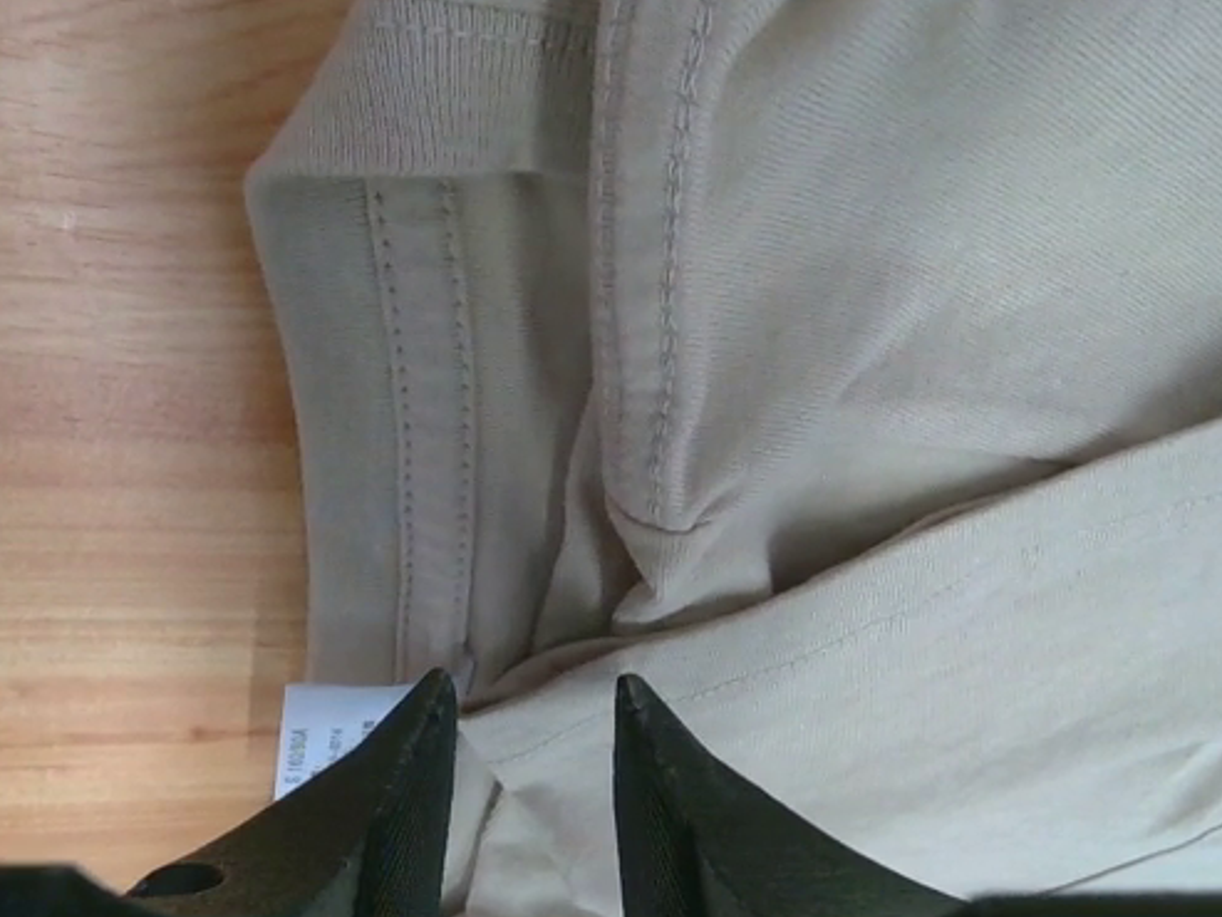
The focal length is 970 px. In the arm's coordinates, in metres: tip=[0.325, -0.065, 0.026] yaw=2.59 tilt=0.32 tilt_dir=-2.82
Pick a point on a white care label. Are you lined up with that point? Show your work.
White care label: at (328, 722)
Spot straight below the gripper: (522, 669)
Gap right in the picture ~ -0.031 m
Gap up in the picture ~ -0.005 m
Picture right, in the arm's axes = (cos(yaw), sin(yaw)) = (cos(2.59), sin(2.59)) = (-0.852, 0.524)
Picture up, in the arm's axes = (-sin(yaw), cos(yaw)) = (-0.524, -0.852)
Move = gap right * picture right + gap up * picture up = -0.031 * (-0.852, 0.524) + (-0.005) * (-0.524, -0.852) = (0.029, -0.012) m
Goal = tip + move = (0.325, -0.065) + (0.029, -0.012) = (0.354, -0.077) m
Length of the move = sqrt(0.029**2 + (-0.012)**2) = 0.031 m
Lined up (within 0.02 m)? 0.031 >= 0.02, so no
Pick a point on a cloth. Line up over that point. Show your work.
Cloth: at (811, 350)
Spot straight below the gripper: (522, 669)
Gap right in the picture ~ 0.036 m
Gap up in the picture ~ 0.055 m
Picture right, in the arm's axes = (cos(yaw), sin(yaw)) = (cos(2.59), sin(2.59)) = (-0.852, 0.524)
Picture up, in the arm's axes = (-sin(yaw), cos(yaw)) = (-0.524, -0.852)
Move = gap right * picture right + gap up * picture up = 0.036 * (-0.852, 0.524) + 0.055 * (-0.524, -0.852) = (-0.059, -0.028) m
Goal = tip + move = (0.325, -0.065) + (-0.059, -0.028) = (0.266, -0.093) m
Length of the move = sqrt((-0.059)**2 + (-0.028)**2) = 0.065 m
Lined up before moving (within 0.02 m)? 0.065 >= 0.02, so no
